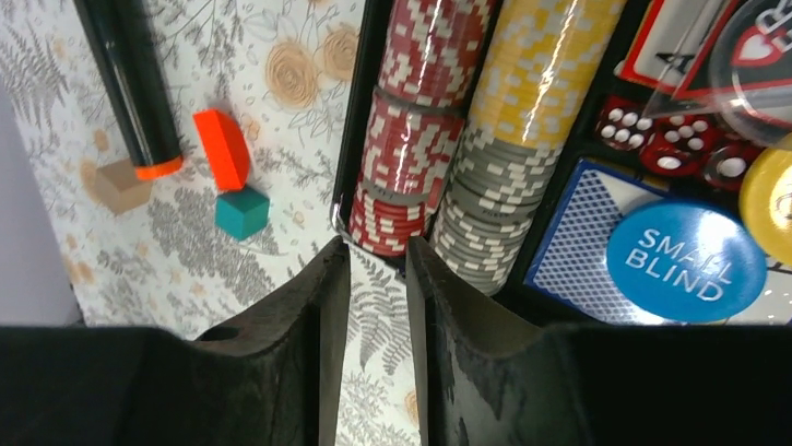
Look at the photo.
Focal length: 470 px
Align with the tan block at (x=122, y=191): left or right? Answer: left
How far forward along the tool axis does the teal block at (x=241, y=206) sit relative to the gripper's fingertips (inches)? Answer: 4.3
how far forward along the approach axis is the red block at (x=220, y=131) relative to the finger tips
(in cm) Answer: 14.0
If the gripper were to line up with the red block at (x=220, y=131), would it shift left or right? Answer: left
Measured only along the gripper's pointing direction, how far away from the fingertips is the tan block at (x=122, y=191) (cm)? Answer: 15.4
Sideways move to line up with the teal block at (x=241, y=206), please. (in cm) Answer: left 9.0
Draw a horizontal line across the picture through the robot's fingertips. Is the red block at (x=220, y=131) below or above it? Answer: above
